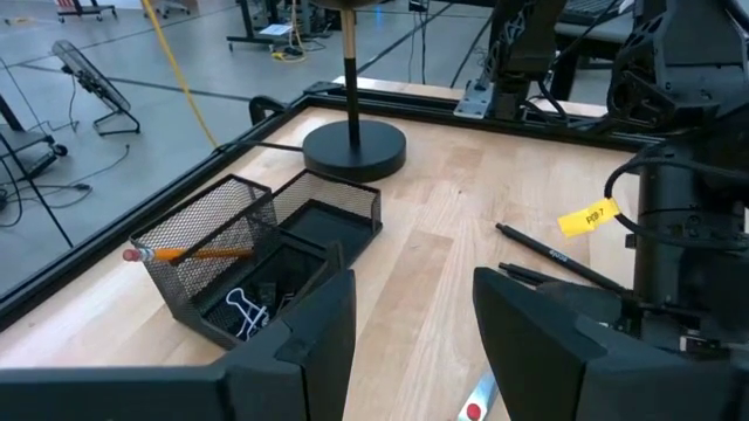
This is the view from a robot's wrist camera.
If a visual-servo error is the black pen seen at <513, 234>'s pixel position minus the orange pencil seen at <134, 255>'s, does the x part of that error point right or left?
Right.
Suppose the black pen seen at <513, 234> slid a tiny bit left within the picture. Would its on-screen distance from the orange pencil seen at <134, 255> grow?
No.
